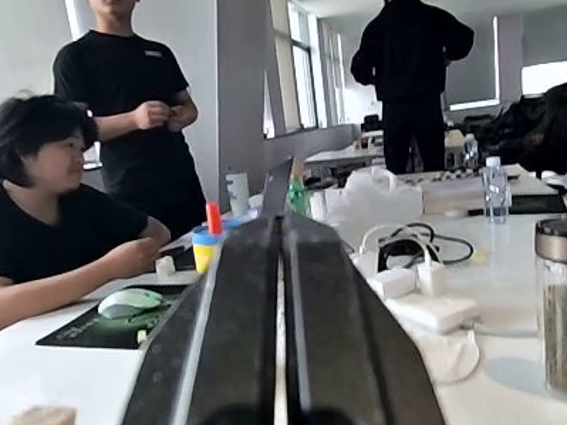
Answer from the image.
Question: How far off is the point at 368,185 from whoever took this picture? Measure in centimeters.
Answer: That's 127.6 centimeters.

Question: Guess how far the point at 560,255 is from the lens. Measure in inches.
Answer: Roughly 16.7 inches.

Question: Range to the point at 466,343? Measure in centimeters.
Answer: Approximately 58.2 centimeters.

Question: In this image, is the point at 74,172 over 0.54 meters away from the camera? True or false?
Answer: true

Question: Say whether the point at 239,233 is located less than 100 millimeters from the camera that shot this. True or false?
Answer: true

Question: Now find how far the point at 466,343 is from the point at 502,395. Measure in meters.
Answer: Just about 0.105 meters.

